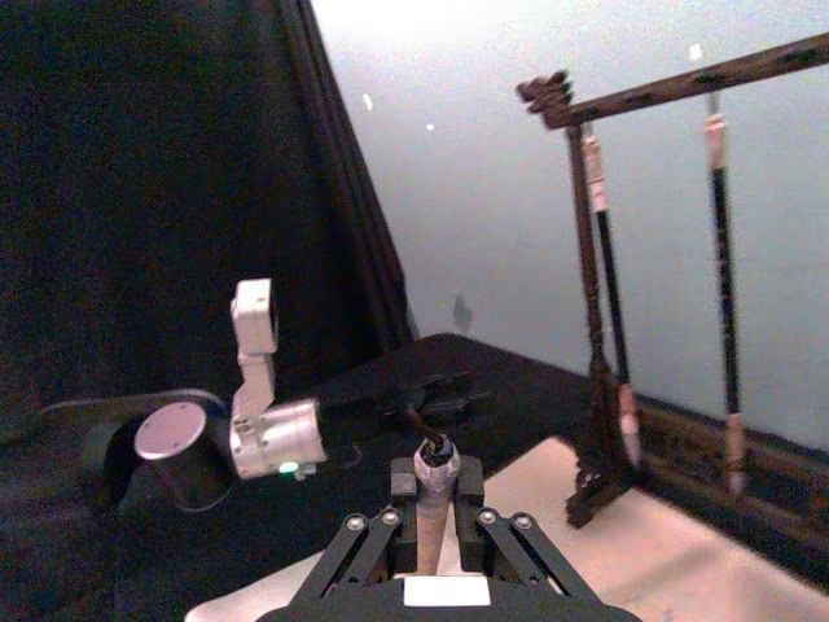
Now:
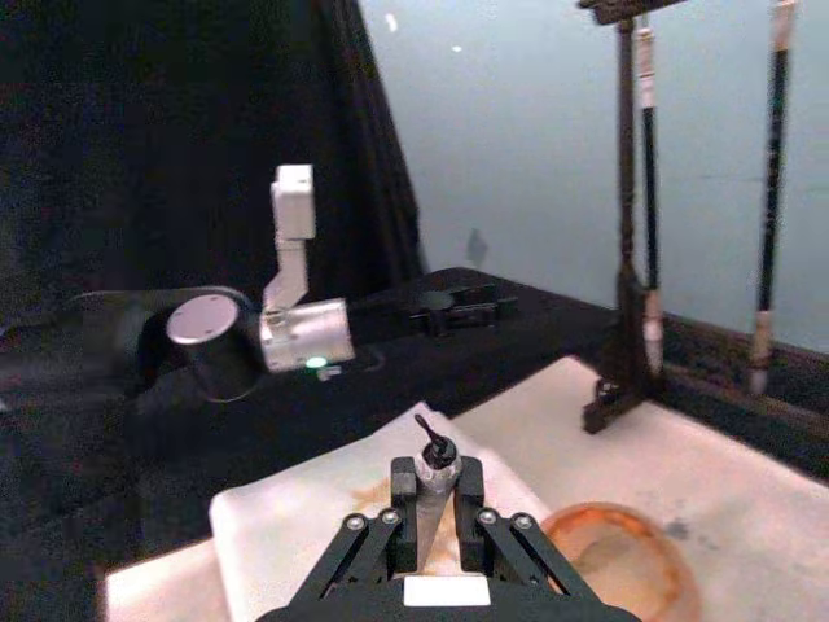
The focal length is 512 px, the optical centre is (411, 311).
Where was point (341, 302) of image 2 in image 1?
[313, 403]
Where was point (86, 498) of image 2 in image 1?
[66, 596]
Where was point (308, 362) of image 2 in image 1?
[281, 467]
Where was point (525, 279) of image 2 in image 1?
[510, 346]
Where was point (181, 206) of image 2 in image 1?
[165, 289]
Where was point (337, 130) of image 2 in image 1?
[319, 203]
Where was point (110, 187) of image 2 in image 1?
[93, 275]
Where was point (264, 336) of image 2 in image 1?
[234, 444]
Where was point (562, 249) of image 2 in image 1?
[544, 319]
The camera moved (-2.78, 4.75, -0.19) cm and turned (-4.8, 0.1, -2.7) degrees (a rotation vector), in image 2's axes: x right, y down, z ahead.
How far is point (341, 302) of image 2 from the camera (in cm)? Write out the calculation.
Match in image 1: (313, 403)
Lens distortion: small
With the camera's turn undone = (313, 403) rotated by (4.8, -0.1, 2.7) degrees = (310, 355)
Shift in y = 355 - 302 = 53 px
Pixels from centre = 355 - 311 = 44 px
Depth = (focal length · move down - pixels from centre · move ahead) / shift = (512 · 4.75 - 44 · (-0.19)) / 53 = (2432 - (-8.36)) / 53 = 2440.36 / 53 = 46.0 cm
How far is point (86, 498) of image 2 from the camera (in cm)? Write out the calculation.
Match in image 1: (66, 596)
Lens distortion: small
With the camera's turn undone = (66, 596) rotated by (4.8, -0.1, 2.7) degrees = (67, 527)
Shift in y = 527 - 498 = 29 px
Pixels from centre = 527 - 311 = 216 px
Depth = (focal length · move down - pixels from centre · move ahead) / shift = (512 · 4.75 - 216 · (-0.19)) / 29 = (2432 - (-41.04)) / 29 = 2473.04 / 29 = 85.3 cm
